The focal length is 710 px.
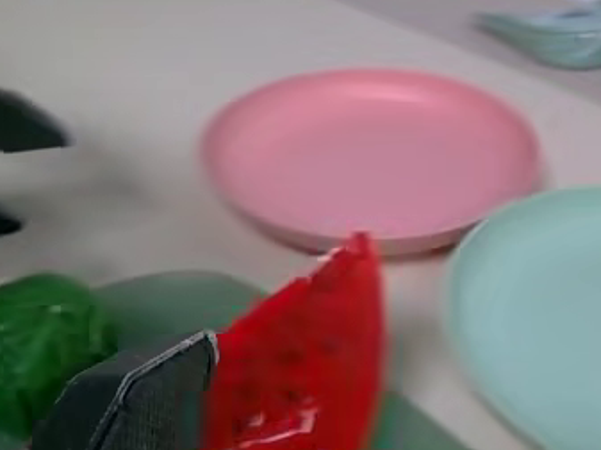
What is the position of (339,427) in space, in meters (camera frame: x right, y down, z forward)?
(0.013, 0.068, 0.232)

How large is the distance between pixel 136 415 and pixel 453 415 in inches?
8.35

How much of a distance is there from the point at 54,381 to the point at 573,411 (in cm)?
19.0

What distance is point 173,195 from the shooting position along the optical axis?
0.408 m

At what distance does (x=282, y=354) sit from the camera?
0.228m

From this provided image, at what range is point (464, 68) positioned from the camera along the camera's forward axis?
0.543 m

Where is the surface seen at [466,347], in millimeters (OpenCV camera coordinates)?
(68, 50, 281)

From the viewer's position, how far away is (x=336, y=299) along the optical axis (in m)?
0.241

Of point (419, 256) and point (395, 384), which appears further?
point (419, 256)

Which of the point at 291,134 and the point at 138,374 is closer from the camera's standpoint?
the point at 138,374

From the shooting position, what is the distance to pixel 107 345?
0.265 m

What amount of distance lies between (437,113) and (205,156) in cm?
15.4

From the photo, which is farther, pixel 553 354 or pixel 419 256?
pixel 419 256

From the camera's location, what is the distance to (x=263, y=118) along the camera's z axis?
1.531 feet

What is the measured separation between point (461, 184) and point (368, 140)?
77 millimetres

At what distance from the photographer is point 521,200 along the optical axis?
0.357 metres

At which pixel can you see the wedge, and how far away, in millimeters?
[279,413], 220 millimeters

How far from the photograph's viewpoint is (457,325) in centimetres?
29.0
